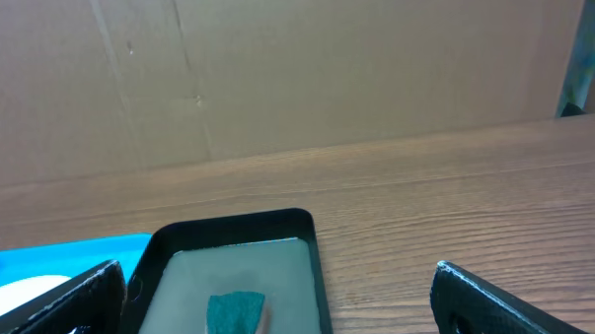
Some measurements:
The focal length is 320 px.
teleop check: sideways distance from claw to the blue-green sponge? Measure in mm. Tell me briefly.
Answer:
Probably 35 mm to the left.
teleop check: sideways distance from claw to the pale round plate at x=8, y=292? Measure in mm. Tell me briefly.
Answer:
Probably 295 mm to the left.
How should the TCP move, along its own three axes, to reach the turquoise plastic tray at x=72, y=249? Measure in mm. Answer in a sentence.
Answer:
Move the gripper 270 mm to the left, 209 mm down and 257 mm forward.
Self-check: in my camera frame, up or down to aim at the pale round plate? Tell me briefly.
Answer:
Down, in the camera frame.
